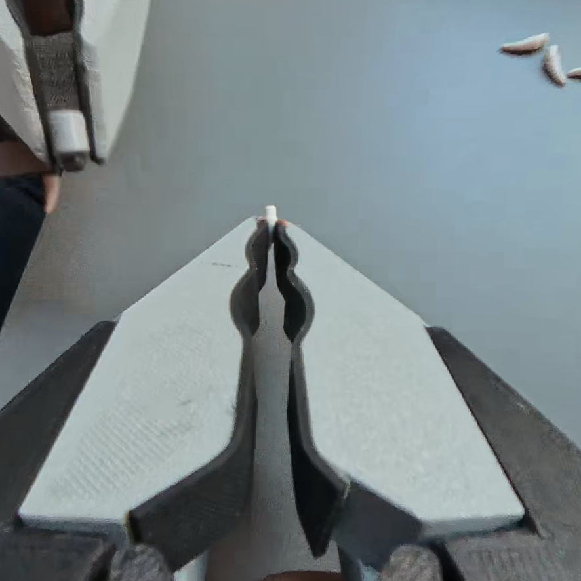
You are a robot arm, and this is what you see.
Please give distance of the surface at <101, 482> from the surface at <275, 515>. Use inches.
3.5 in
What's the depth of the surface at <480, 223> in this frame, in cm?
16.0 cm
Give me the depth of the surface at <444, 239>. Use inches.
6.3 in
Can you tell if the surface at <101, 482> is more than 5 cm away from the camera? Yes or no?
Yes
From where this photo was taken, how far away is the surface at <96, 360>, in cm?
8.7 cm
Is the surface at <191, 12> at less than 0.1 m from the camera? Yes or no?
No
